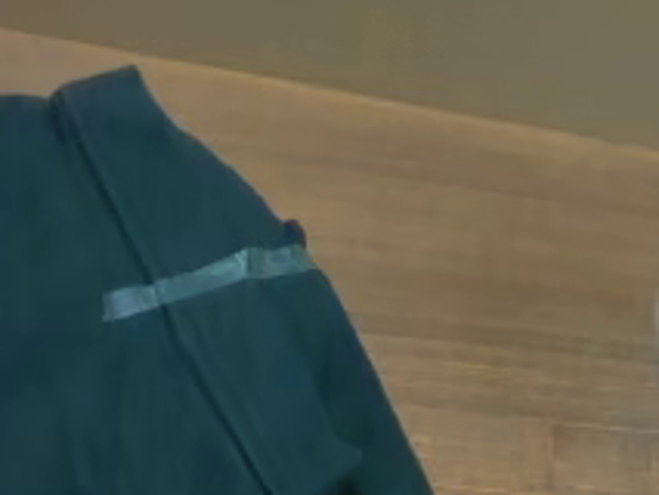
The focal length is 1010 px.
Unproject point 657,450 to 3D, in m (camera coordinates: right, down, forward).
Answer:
(0.126, 0.079, 0.371)

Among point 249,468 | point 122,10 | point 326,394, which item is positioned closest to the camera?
point 249,468

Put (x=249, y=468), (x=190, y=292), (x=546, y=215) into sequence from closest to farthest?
1. (x=249, y=468)
2. (x=190, y=292)
3. (x=546, y=215)

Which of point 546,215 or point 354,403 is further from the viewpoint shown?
point 546,215

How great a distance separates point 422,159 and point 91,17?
0.209m

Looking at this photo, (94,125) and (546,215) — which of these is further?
(546,215)

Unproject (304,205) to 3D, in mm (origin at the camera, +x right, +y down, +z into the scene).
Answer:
(-9, -20, 500)

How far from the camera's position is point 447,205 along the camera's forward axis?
0.517 meters

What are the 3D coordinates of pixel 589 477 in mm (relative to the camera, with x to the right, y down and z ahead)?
(94, 84, 355)

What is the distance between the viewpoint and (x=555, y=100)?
604mm

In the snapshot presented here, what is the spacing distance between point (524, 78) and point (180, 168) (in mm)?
278

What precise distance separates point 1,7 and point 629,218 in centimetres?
37.4

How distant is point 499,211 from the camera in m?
0.517

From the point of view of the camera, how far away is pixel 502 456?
36.1 centimetres

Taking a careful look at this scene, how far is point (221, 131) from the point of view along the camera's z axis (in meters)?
0.552

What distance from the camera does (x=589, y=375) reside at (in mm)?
406

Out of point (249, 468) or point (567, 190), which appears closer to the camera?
point (249, 468)

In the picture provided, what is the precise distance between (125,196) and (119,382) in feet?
0.294

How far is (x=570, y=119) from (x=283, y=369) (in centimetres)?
35.7

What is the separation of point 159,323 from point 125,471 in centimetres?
5.8

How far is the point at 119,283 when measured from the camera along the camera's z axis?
346mm

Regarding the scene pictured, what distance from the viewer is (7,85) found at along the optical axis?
570 mm

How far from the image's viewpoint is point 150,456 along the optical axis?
29.0 centimetres
